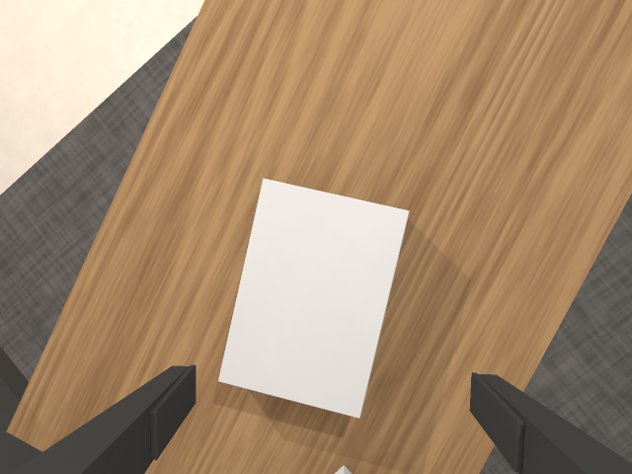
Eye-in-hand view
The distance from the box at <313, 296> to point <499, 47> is twenty-eight centimetres.
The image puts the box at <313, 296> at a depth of thirty centimetres.
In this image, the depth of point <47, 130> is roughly one hundred five centimetres.
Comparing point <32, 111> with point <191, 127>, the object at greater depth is point <32, 111>.
